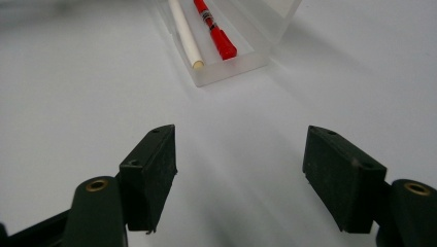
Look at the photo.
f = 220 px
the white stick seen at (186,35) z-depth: 212 millimeters
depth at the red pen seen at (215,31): 219 millimeters
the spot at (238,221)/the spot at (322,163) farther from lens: The spot at (238,221)
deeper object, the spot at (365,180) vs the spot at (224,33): The spot at (224,33)
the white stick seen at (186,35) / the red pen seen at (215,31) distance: 30 millimeters
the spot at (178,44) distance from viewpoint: 218 millimeters
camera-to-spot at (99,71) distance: 208 millimeters
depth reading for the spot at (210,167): 143 millimeters
